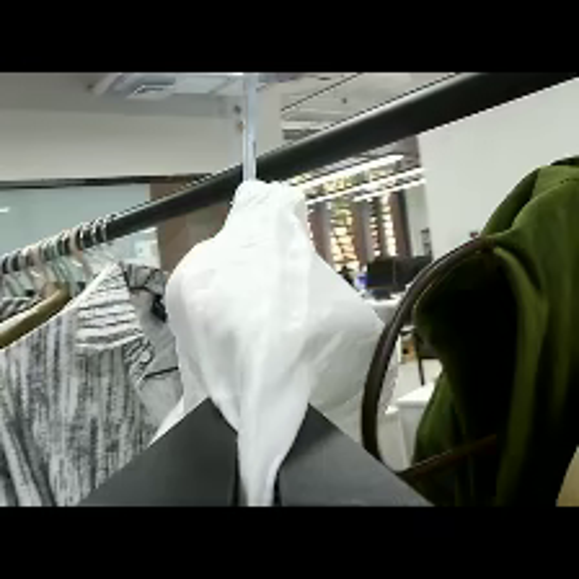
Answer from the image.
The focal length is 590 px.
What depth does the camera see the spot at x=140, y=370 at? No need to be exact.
Roughly 0.62 m
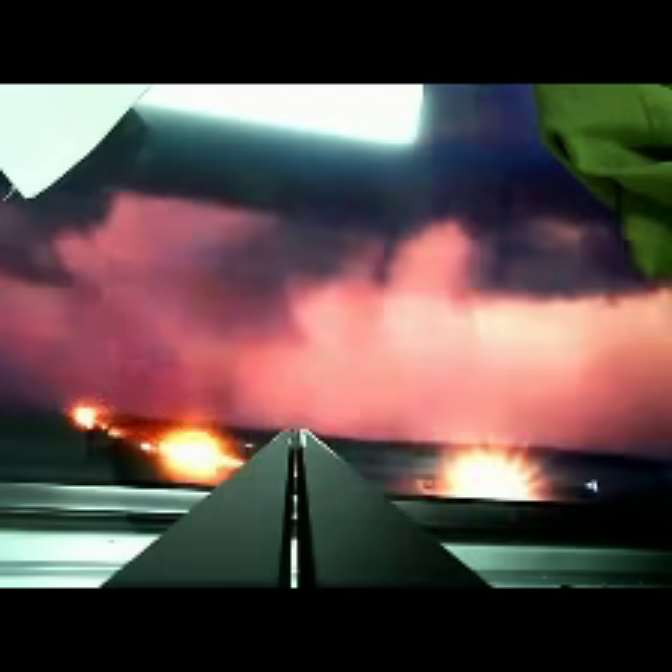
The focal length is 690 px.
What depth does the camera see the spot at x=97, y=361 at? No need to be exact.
Roughly 0.35 m
